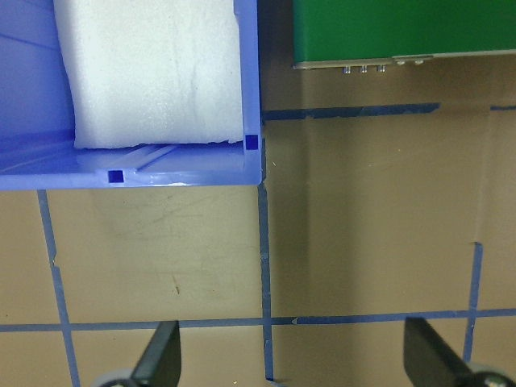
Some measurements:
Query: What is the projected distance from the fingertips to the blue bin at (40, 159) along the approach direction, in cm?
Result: About 15.9 cm, forward only.
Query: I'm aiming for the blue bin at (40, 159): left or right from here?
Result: Hmm, left.
